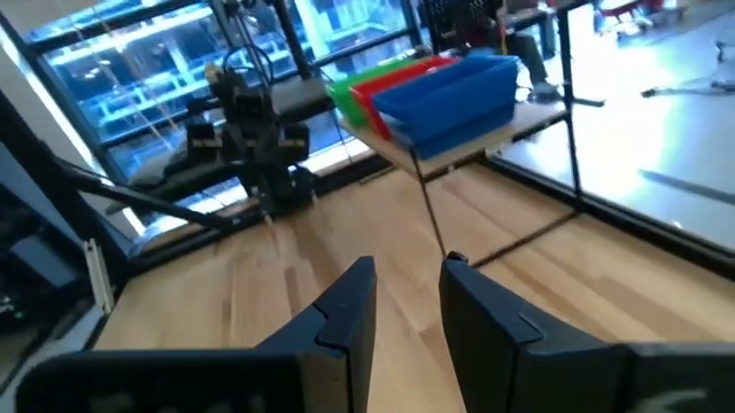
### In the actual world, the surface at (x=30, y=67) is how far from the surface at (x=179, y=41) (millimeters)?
1042 millimeters

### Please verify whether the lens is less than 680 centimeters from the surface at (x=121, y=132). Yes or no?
Yes

